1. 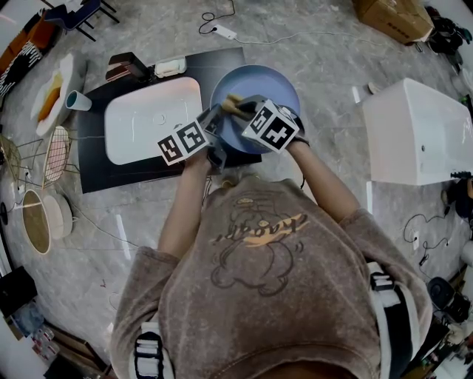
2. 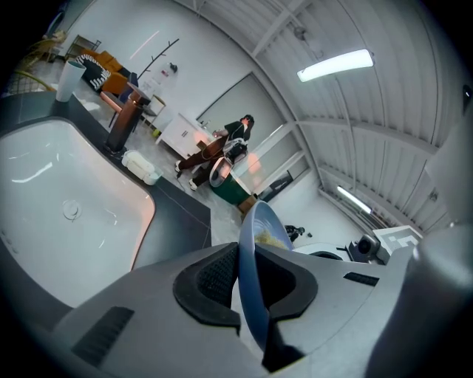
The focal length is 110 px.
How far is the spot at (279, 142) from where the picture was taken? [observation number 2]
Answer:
2.94 m
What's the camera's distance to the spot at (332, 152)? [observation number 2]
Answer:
2.44 m
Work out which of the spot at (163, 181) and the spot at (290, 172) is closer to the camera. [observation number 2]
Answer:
The spot at (163, 181)
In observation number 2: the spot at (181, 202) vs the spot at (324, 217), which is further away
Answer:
The spot at (324, 217)
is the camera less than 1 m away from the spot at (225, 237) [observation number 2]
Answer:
No
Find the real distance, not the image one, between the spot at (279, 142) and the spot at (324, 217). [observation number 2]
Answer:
3.22 m
